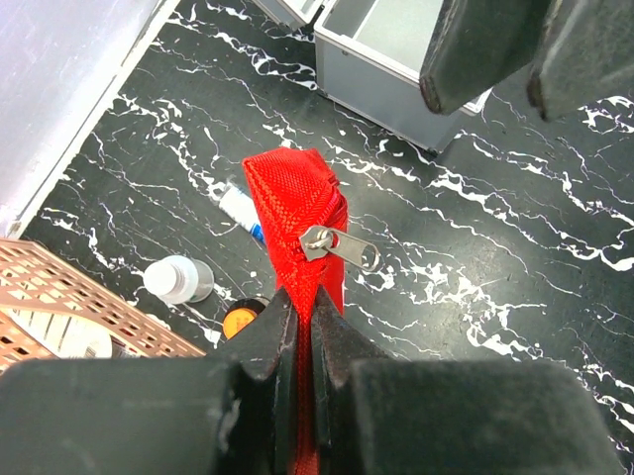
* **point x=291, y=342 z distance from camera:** 87 mm
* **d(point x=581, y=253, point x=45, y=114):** 610 mm
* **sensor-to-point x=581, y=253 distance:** 419 mm
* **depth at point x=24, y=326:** 416 mm
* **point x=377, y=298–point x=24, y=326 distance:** 384 mm
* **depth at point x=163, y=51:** 463 mm
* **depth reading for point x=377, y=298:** 422 mm
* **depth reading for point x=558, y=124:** 435 mm
